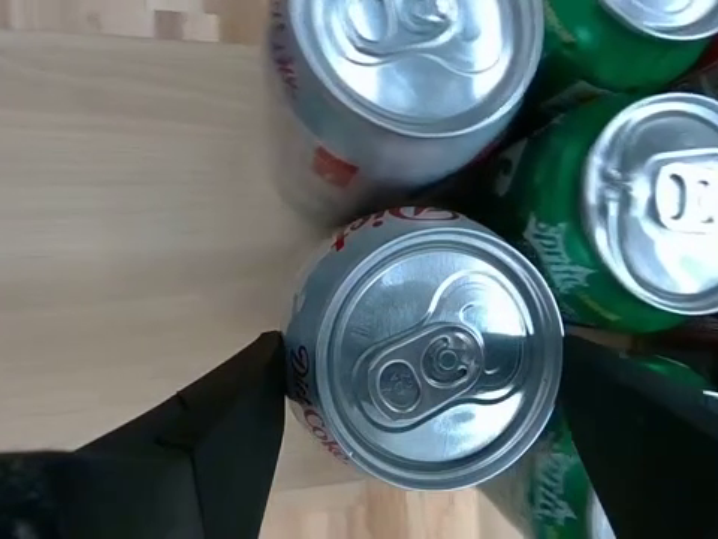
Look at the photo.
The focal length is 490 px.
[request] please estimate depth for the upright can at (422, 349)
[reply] About 93mm.
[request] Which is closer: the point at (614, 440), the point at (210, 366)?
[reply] The point at (614, 440).
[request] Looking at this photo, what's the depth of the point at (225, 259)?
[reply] About 213mm.
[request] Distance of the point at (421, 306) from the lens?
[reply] About 94mm.
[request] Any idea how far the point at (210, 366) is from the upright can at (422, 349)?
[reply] About 143mm.
